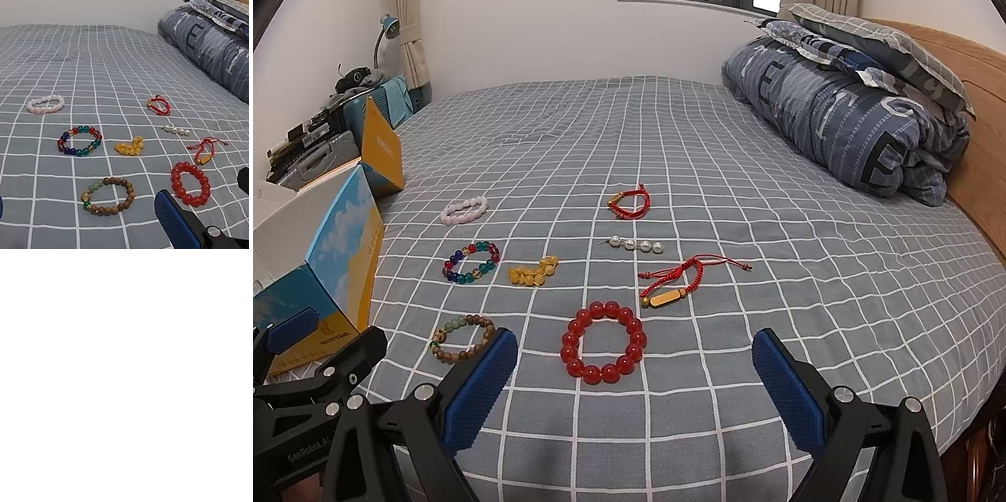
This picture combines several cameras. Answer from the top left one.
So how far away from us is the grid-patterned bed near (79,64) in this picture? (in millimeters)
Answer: 628 mm
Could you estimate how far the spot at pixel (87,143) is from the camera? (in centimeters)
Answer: 28.3 cm
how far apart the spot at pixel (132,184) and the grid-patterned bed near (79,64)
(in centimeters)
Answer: 51.4 cm
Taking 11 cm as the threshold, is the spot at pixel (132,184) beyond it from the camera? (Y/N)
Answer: Y
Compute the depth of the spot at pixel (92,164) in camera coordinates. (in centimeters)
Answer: 25.0 cm
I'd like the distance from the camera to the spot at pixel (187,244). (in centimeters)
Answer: 7.0 cm
